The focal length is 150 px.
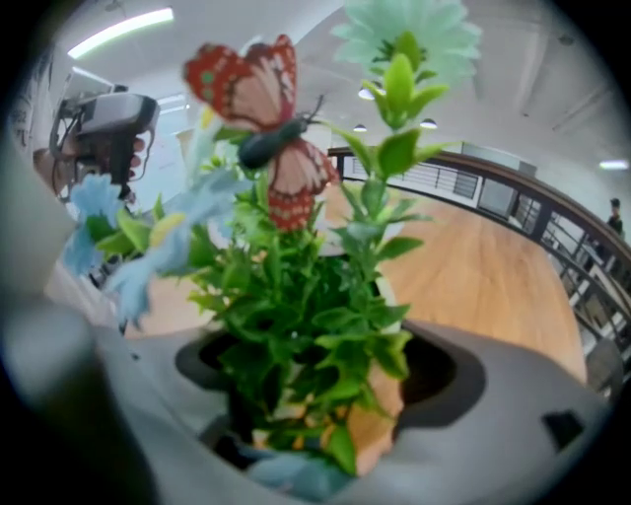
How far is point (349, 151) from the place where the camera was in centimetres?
94.1
